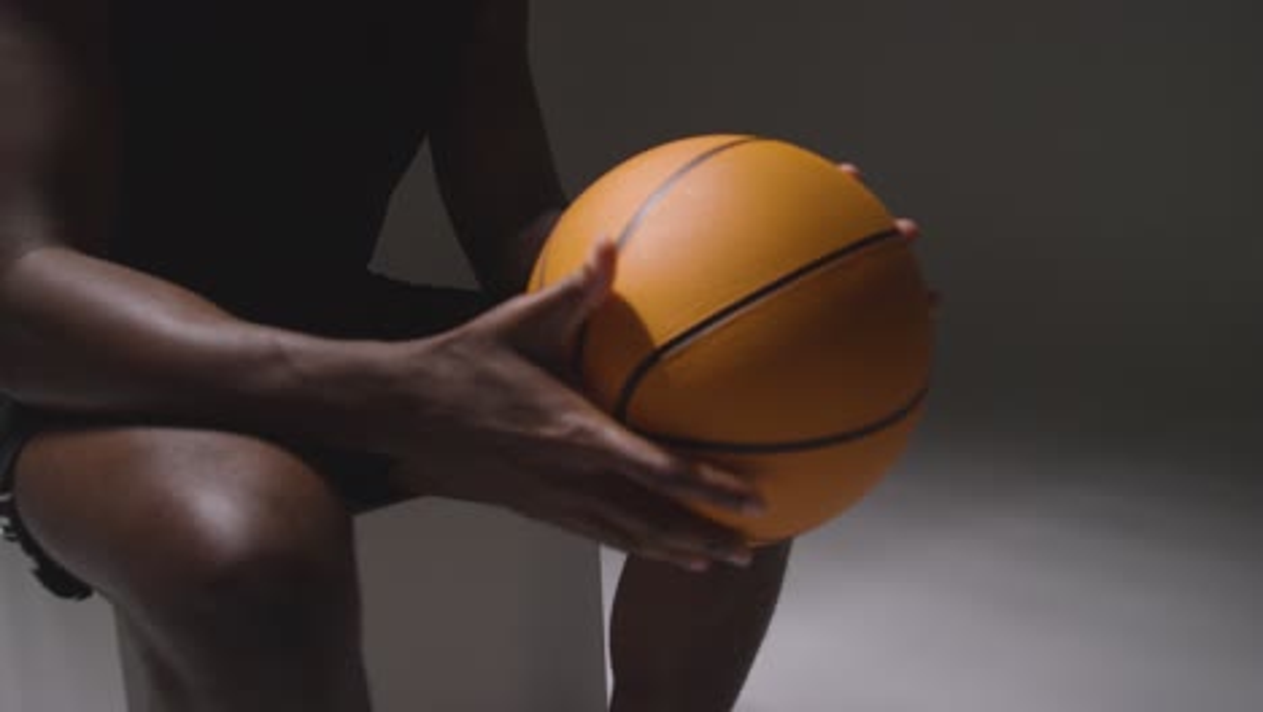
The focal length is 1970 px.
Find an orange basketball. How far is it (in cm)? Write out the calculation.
Position in the image: (754, 319)
Opposite edges: (630, 163), (878, 476)
Apparent size = √((878 - 630)² + (476 - 163)²) = 399 px
Actual size ≈ 23.5 cm
Depth = focal length × actual size / apparent size = 1970 × 23.5 / 399 = 116.0 cm
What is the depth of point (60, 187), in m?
1.183
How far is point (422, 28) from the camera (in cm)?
147.9
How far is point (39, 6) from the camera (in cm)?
118.8
